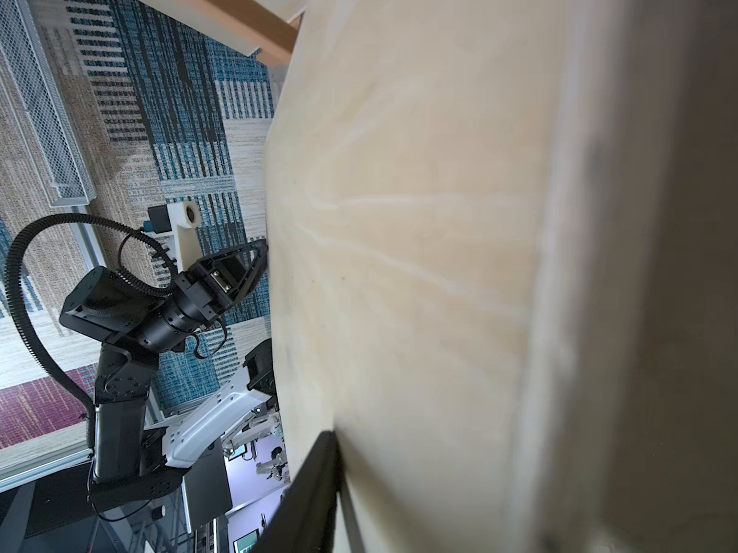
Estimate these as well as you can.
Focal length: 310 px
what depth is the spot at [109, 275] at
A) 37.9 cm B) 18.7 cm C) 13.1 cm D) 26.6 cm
A)
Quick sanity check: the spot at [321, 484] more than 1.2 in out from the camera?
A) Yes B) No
A)
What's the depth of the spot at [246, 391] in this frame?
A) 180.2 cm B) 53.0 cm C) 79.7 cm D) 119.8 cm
B)
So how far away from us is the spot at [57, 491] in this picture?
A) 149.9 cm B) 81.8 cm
B)
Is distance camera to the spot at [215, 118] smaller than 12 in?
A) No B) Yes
A)
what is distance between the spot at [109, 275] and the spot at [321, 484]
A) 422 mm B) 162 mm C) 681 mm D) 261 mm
A)
